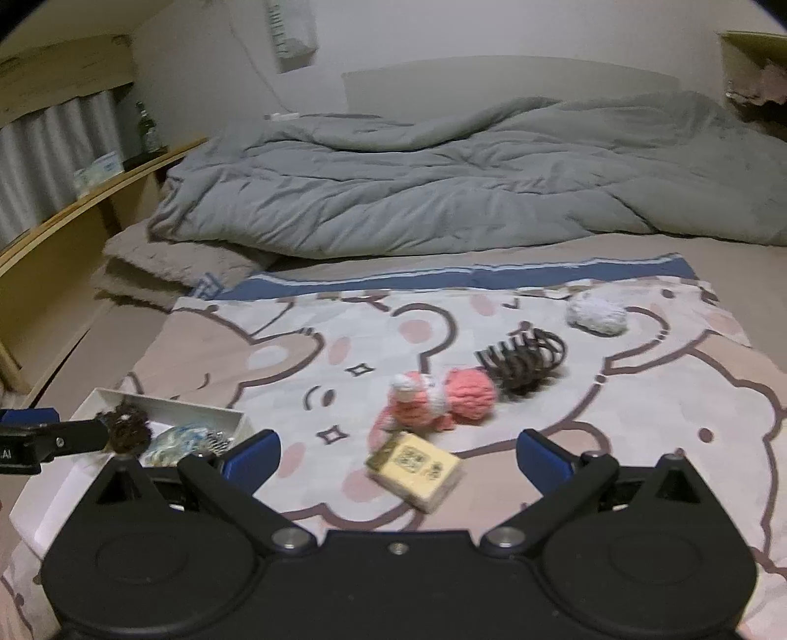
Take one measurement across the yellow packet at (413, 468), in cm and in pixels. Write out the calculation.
Real span ≈ 5.7 cm
Edge pixels: (397, 495), (430, 442)
Span in pixels = sqrt((430 - 397)^2 + (495 - 442)^2) = 62 px
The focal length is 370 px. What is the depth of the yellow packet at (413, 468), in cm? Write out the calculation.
Depth = focal length * real span / span in pixels = 370 * 5.7 / 62 = 34.0 cm
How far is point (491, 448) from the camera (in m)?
0.340
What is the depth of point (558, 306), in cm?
48.6
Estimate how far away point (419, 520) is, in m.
0.292
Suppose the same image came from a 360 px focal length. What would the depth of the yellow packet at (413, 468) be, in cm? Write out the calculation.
Depth = focal length * real span / span in pixels = 360 * 5.7 / 62 = 33.1 cm
